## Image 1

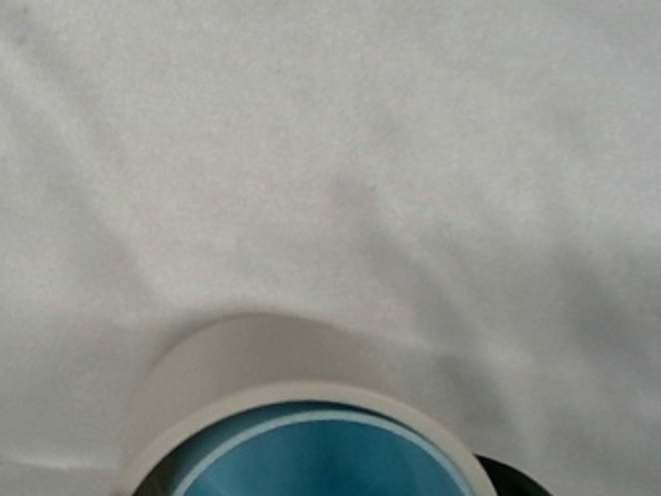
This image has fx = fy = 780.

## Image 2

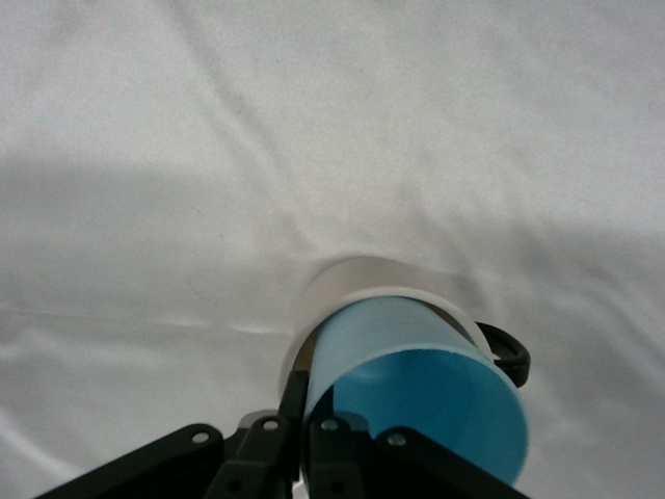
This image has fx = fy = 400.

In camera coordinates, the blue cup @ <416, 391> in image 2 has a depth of 196 millimeters.
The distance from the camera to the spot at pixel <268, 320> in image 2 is 255 millimeters.
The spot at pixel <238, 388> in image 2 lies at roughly 263 millimeters from the camera.
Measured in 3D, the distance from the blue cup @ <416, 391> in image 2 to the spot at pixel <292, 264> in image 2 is 103 millimeters.
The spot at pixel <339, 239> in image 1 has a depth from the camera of 244 millimeters.
